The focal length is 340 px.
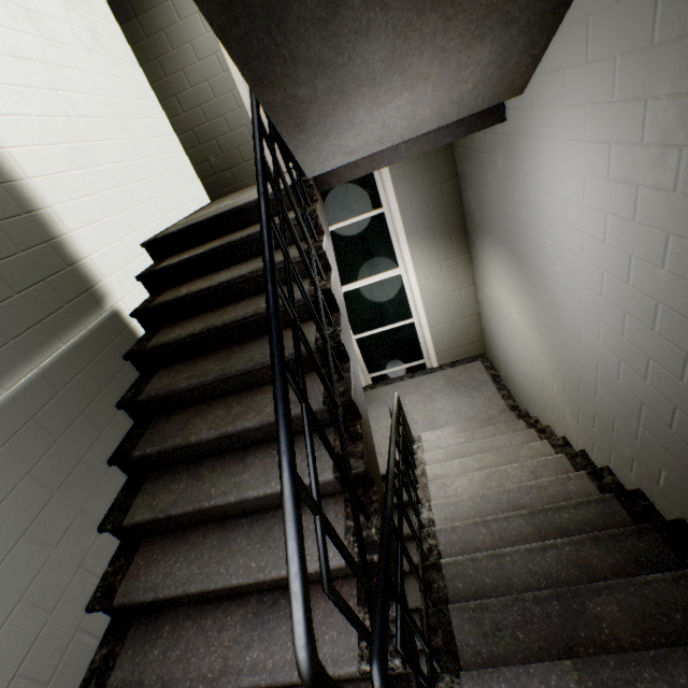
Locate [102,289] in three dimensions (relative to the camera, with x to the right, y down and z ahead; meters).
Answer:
(-1.63, -0.37, 2.33)

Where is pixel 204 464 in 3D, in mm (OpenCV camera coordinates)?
(-794, 689, 1961)

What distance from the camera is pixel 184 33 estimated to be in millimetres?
3496

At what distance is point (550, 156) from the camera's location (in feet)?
6.96

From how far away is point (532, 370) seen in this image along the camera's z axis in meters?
3.60

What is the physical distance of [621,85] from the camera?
145 centimetres

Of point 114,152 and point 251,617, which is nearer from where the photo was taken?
point 251,617

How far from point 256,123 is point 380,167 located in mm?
1336

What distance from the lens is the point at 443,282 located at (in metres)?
4.96

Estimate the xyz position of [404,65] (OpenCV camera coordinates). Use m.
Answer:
(0.29, -1.35, 1.66)

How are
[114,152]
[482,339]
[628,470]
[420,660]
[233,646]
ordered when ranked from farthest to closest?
[482,339] → [420,660] → [114,152] → [628,470] → [233,646]

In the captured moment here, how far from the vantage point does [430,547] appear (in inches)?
93.0

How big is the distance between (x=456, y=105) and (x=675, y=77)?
117 centimetres

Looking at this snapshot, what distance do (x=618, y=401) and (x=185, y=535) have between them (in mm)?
2683

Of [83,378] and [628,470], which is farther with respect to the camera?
[628,470]

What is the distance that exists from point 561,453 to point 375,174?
3711 mm

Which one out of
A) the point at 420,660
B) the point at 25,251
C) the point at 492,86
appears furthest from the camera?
the point at 420,660

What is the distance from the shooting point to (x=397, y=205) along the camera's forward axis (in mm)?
4371

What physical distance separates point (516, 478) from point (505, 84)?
2.86 m

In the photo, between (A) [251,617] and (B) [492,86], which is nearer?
(A) [251,617]

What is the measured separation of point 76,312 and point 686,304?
314 cm

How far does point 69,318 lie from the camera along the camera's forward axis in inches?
80.0

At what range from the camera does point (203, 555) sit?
1.69 meters
